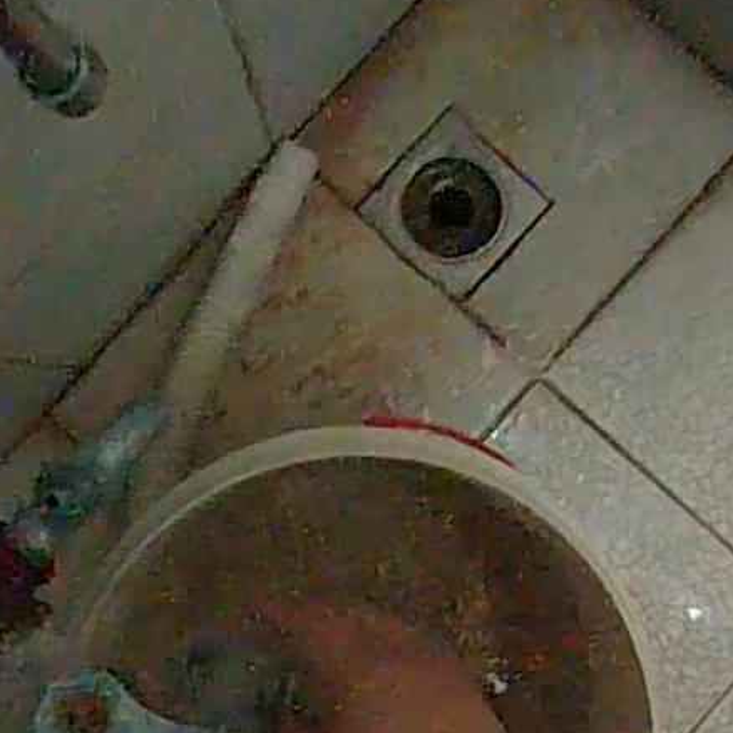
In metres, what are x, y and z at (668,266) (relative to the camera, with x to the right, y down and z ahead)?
(0.223, -0.073, 0.695)

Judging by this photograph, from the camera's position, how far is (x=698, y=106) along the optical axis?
0.681 metres

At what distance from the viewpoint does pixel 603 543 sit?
68.1 centimetres

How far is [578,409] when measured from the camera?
69.1cm

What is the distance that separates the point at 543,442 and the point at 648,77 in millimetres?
273

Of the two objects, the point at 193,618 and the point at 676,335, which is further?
the point at 676,335

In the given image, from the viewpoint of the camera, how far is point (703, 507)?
67.7 centimetres

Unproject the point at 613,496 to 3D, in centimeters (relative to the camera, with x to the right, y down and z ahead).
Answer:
(18.0, 9.5, 68.2)

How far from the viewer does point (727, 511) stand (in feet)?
2.219

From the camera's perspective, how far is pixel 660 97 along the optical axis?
0.682 metres

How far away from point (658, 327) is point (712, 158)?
5.01 inches

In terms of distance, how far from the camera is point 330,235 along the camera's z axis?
0.664 m

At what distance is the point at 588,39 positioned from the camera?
680 mm

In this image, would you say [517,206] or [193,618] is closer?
[193,618]

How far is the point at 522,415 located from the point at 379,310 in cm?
13.2

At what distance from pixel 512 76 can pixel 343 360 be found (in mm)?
239

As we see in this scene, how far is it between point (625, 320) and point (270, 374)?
10.40 inches

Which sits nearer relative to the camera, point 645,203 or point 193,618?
point 193,618

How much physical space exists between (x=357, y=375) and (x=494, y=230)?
0.491 feet

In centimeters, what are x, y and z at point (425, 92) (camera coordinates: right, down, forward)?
(4.3, -19.7, 68.7)

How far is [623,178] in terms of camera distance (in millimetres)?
692
